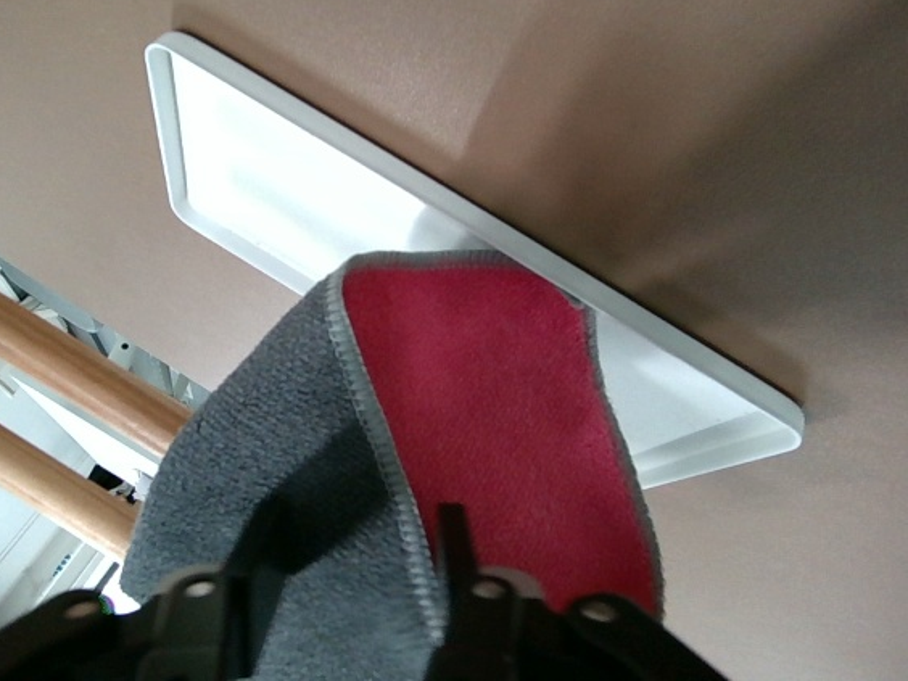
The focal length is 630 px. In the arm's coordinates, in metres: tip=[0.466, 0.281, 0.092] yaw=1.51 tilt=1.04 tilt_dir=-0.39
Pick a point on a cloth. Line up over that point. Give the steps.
Cloth: at (427, 379)
Where the gripper would land: (358, 537)
Error right in the picture ≈ -0.001 m
Error up in the picture ≈ 0.023 m
Picture right, in the arm's axes = (cos(yaw), sin(yaw)) = (cos(1.51), sin(1.51)) = (0.061, 0.998)
Picture up, in the arm's axes = (-sin(yaw), cos(yaw)) = (-0.998, 0.061)
Move = error right × picture right + error up × picture up = -0.001 × (0.061, 0.998) + 0.023 × (-0.998, 0.061) = (-0.023, 0.000) m
Target = tip + move = (0.466, 0.281) + (-0.023, 0.000) = (0.443, 0.281) m
Length of the move = √((-0.023)² + 0.000²) = 0.023 m
Lined up before moving (within 0.02 m)? 0.023 ≥ 0.02, so no
